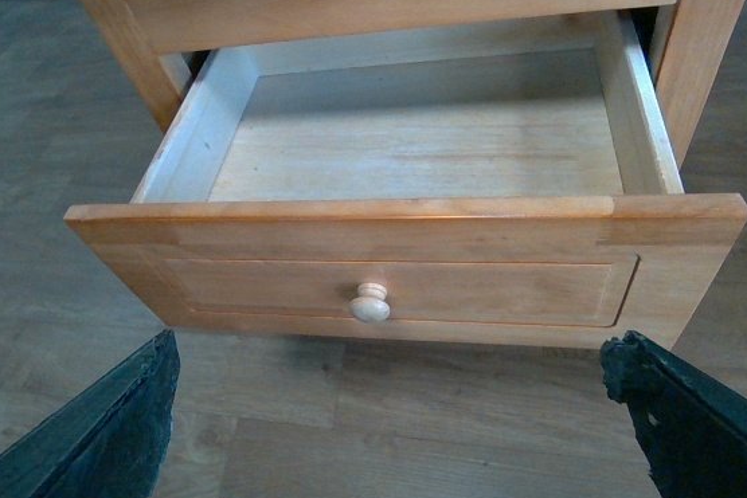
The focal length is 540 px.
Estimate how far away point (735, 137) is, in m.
0.751
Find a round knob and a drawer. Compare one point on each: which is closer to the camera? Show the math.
Round knob: pixel (367, 308), depth ≈ 31.9 cm
Drawer: pixel (478, 173), depth ≈ 42.4 cm
Compare the depths: 31.9 < 42.4
Closer to the camera: round knob
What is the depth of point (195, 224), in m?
0.311
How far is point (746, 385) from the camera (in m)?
0.553
